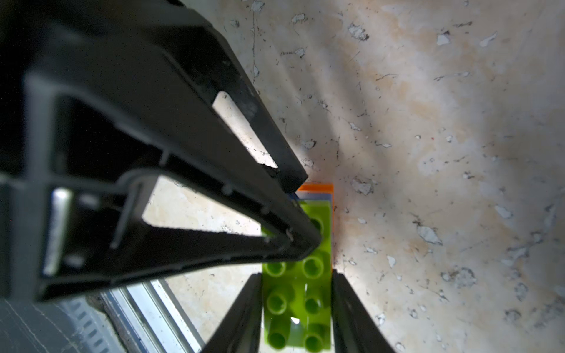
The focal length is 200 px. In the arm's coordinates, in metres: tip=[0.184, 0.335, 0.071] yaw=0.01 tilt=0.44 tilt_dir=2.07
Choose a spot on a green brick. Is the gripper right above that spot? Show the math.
Green brick: pixel (296, 290)
Where the gripper would land: (290, 285)
Error right in the image ≈ 0.004 m
Error up in the image ≈ 0.001 m
Image right, in the arm's axes = (cos(yaw), sin(yaw)) = (cos(0.01), sin(0.01)) = (1.000, 0.010)
Image up, in the arm's axes = (-sin(yaw), cos(yaw)) = (-0.010, 1.000)
Move = error right × image right + error up × image up = 0.004 × (1.000, 0.010) + 0.001 × (-0.010, 1.000) = (0.004, 0.001) m
Target = tip + move = (0.184, 0.335) + (0.004, 0.001) = (0.188, 0.336) m
Distance to move = √(0.004² + 0.001²) = 0.004 m
Lined up (within 0.02 m)? 0.004 < 0.02, so yes
